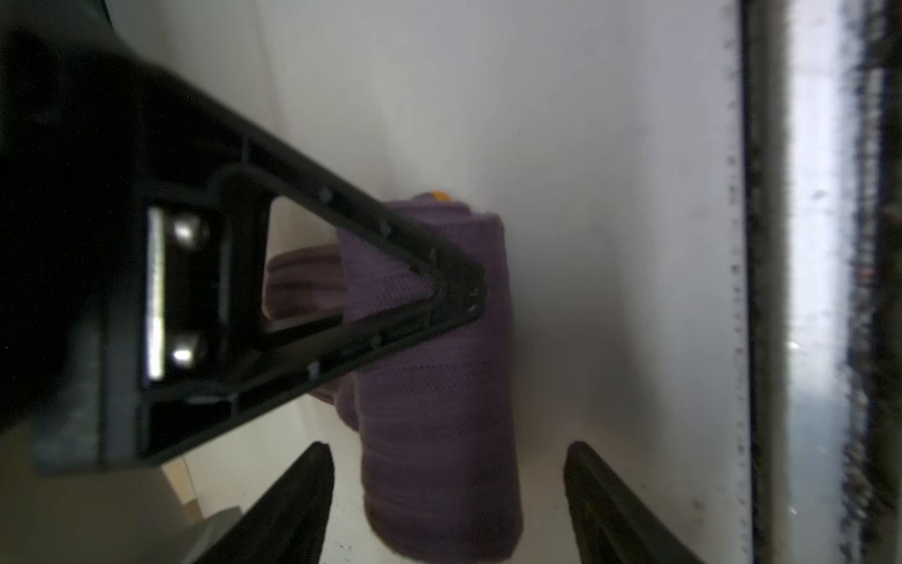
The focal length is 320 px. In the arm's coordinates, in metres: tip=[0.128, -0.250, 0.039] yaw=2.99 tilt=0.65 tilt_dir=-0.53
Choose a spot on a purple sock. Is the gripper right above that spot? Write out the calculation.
Purple sock: pixel (439, 440)
Where the gripper would land: (448, 463)
Offset right in the picture ≈ 0.001 m
Offset up in the picture ≈ 0.011 m
Picture right, in the arm's axes = (cos(yaw), sin(yaw)) = (cos(2.99), sin(2.99)) = (-0.989, 0.151)
Picture up, in the arm's axes = (-sin(yaw), cos(yaw)) = (-0.151, -0.989)
Move = offset right × picture right + offset up × picture up = 0.001 × (-0.989, 0.151) + 0.011 × (-0.151, -0.989) = (-0.003, -0.011) m
New position = tip + move = (0.128, -0.250) + (-0.003, -0.011) = (0.125, -0.261) m
Length of the move = √((-0.003)² + (-0.011)²) = 0.011 m
Lined up (within 0.02 m)? 0.011 < 0.02, so yes
